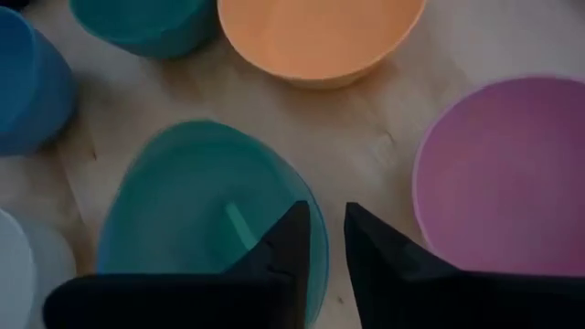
how far the teal green bowl @ <147, 23> from gripper fingers
Measure in cm. No need to be exact. Leave out the unit. 32
Do we move right or left to line up with the pink bowl @ <507, 174>? right
How far must the end effector move forward until its tips are level with the pink bowl @ <507, 174>? Measure in cm. No need to be exact. Leave out the unit. 12
